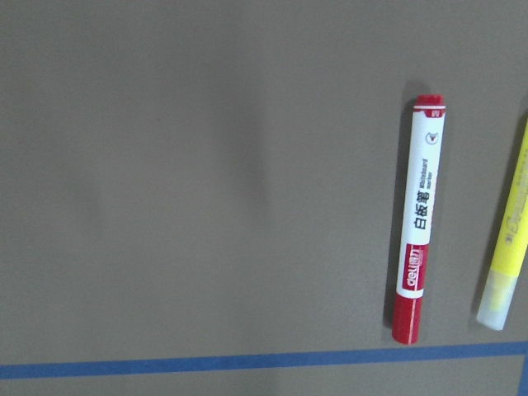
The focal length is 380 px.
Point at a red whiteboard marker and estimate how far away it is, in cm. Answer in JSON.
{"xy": [430, 107], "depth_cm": 19.4}
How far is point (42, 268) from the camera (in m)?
0.215
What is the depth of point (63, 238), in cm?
21.1
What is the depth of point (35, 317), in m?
0.222
